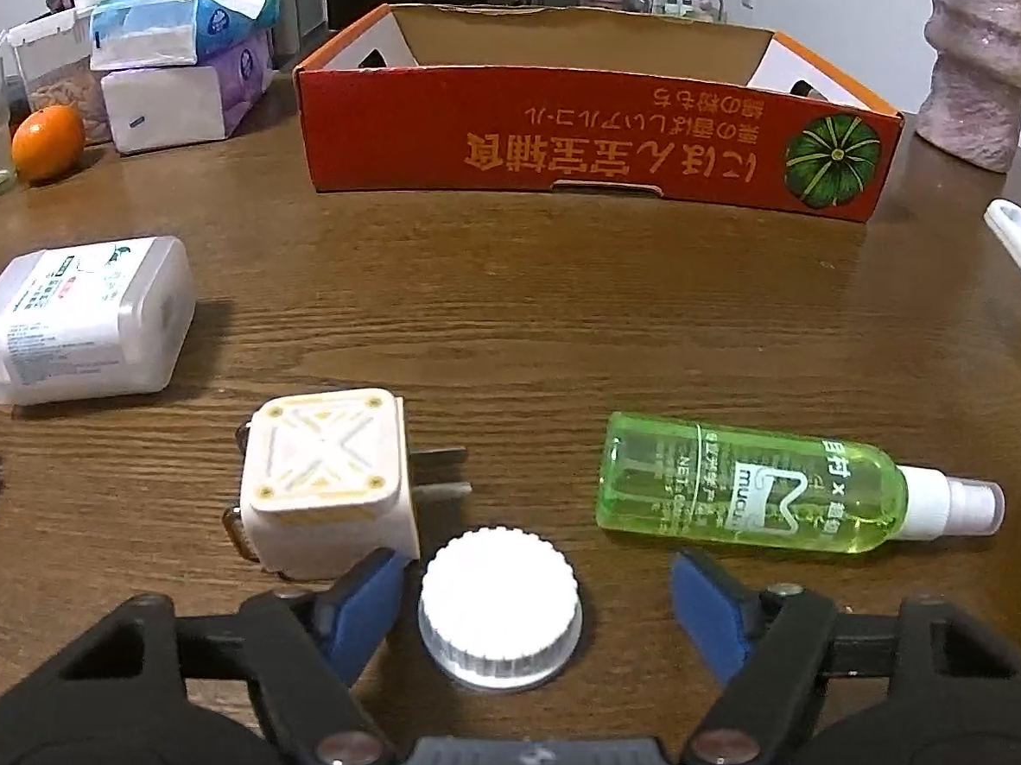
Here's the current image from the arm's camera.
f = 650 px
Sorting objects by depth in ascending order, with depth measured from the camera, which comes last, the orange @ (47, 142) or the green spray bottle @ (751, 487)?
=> The orange
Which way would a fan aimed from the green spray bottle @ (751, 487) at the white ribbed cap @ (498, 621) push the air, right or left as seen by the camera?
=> Left
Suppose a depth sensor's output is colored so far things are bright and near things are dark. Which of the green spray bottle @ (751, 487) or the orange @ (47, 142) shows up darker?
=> The green spray bottle
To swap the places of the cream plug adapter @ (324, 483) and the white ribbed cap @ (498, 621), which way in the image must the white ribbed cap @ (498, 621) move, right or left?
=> Left
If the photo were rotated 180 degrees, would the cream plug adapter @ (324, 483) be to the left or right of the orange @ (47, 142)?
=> Left
